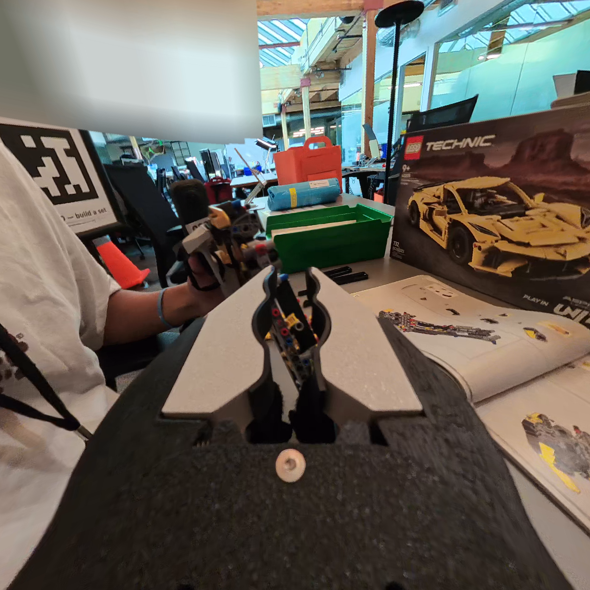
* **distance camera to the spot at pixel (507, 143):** 35cm
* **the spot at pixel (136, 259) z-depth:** 314cm
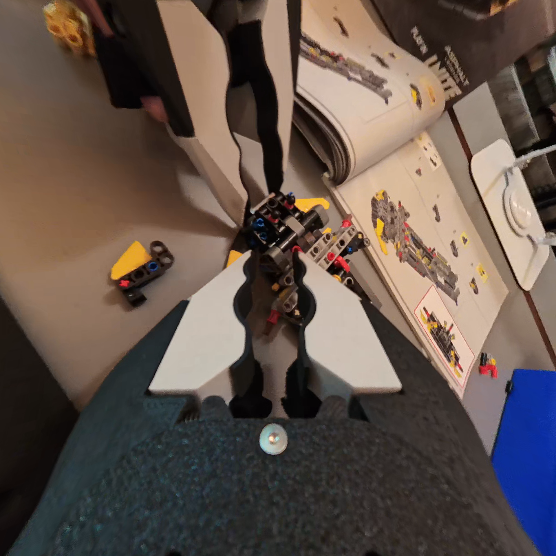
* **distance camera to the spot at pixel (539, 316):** 37cm
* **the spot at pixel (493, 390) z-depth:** 29cm
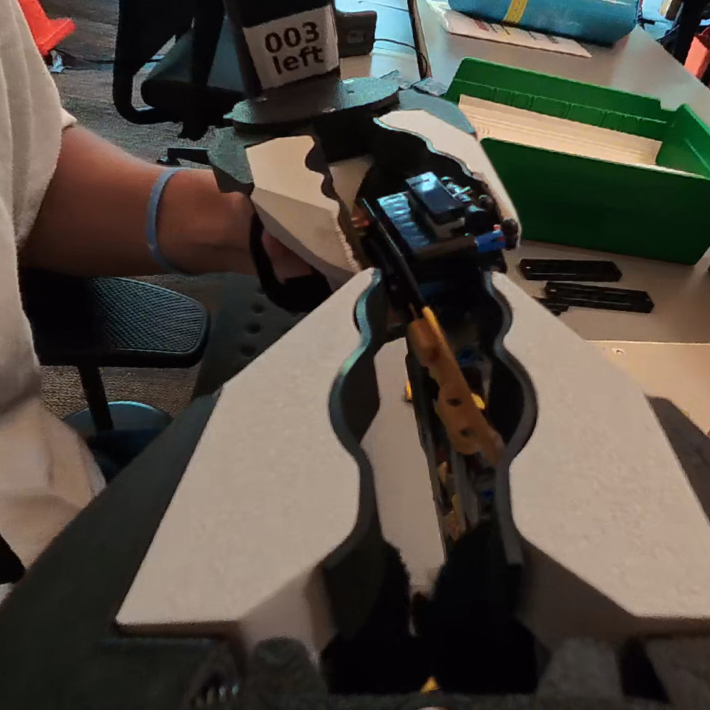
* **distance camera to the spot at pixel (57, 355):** 44cm
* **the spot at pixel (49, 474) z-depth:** 32cm
